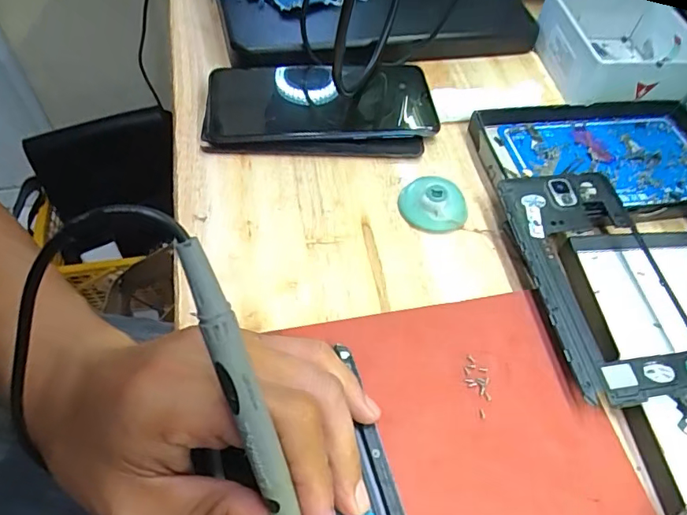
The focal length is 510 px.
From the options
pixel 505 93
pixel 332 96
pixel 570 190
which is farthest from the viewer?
pixel 332 96

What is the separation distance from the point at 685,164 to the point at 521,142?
0.395 ft

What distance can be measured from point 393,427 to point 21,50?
1043 mm

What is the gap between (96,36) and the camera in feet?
2.831

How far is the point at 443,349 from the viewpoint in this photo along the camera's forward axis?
0.256 metres

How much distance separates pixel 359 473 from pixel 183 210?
19.0 cm

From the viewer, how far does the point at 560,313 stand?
0.259 metres

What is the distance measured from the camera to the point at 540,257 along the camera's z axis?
280 mm

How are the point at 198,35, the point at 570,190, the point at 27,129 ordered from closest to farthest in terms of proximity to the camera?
the point at 570,190, the point at 198,35, the point at 27,129

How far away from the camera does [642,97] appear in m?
0.378

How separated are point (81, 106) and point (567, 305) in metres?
0.980

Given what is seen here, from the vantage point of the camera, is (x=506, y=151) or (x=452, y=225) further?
(x=506, y=151)

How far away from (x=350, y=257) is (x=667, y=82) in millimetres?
281

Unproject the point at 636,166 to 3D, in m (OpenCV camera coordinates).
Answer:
(0.206, -0.064, 0.344)

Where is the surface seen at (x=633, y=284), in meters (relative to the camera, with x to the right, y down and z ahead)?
(0.180, 0.017, 0.304)

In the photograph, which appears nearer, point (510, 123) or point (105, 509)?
point (105, 509)

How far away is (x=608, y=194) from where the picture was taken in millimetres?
304

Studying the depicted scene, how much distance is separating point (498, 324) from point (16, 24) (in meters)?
1.044

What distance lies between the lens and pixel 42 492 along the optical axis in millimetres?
365

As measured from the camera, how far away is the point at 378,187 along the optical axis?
1.077ft

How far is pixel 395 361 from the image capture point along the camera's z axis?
0.818 ft

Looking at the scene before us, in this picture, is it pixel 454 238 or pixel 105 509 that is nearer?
pixel 105 509

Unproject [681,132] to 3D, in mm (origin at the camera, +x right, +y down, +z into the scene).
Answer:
(258, -95, 373)
